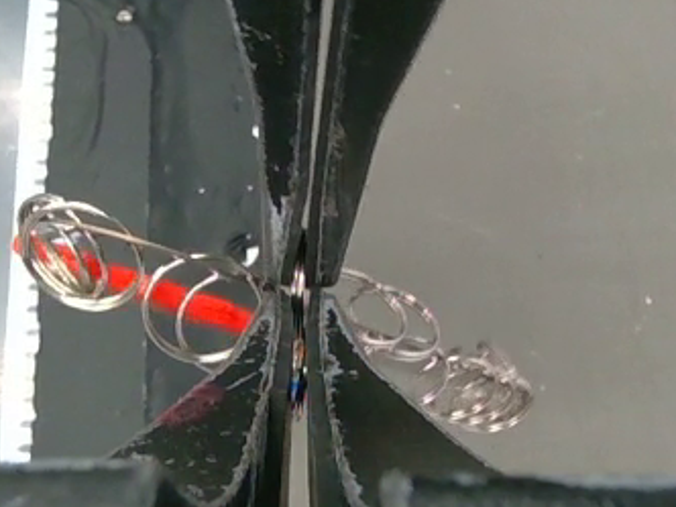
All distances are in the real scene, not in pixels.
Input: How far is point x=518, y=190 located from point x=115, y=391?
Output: It's about 22.8 centimetres.
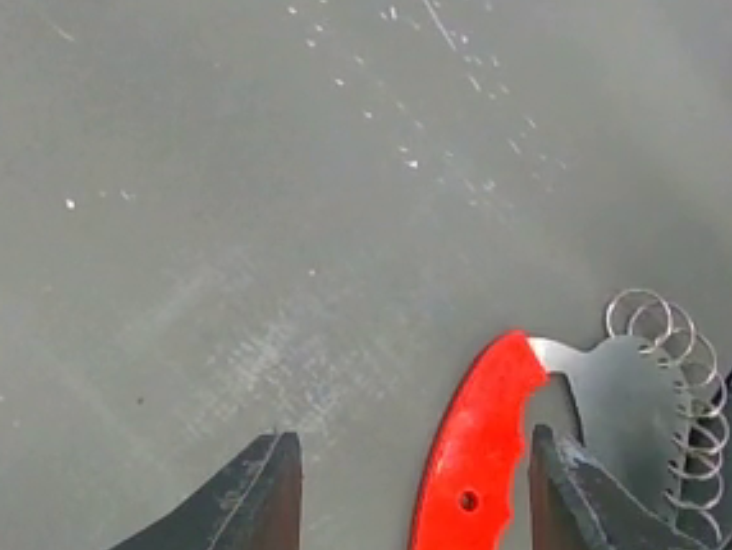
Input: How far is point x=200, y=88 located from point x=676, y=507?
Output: It's about 20.8 centimetres.
